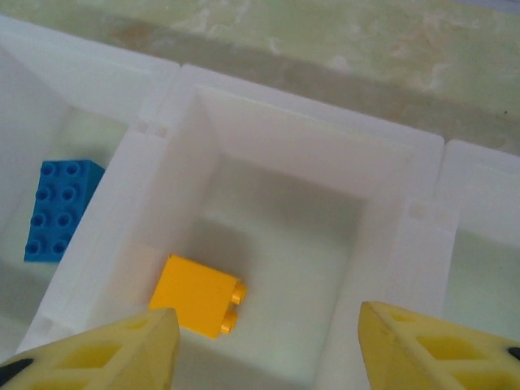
how far is the blue brick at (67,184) off the gripper centerline, left or right? 4.8 in to the left.
whats the distance gripper tips -> the yellow-orange lego at (203,294) 3.0 in.
Is the gripper going to be short of the blue brick even after moving 8 in in the direction it points? Answer yes or no. No.
